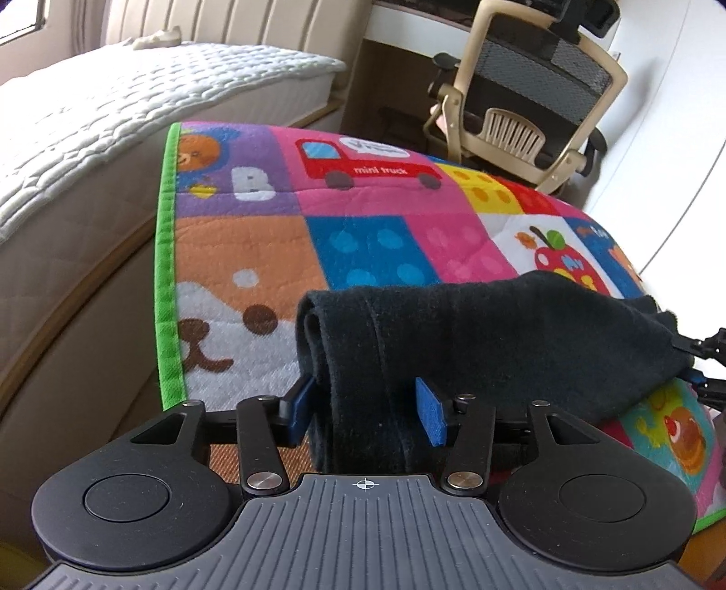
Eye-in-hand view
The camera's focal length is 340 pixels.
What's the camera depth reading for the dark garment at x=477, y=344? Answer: about 16.7 cm
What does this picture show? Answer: A gripper in the foreground reaches toward a dark piece of fabric on a colourful cartoon mat, with a mattress and a desk chair behind.
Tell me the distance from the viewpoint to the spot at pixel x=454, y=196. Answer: about 33.8 cm
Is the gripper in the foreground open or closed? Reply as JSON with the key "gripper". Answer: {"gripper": "open"}
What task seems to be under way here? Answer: A dark piece of cloth seems to be being handled with grippers, perhaps to fold it or spread it out.
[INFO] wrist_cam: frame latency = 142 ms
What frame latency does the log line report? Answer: The log line reports a frame latency of 142 ms.
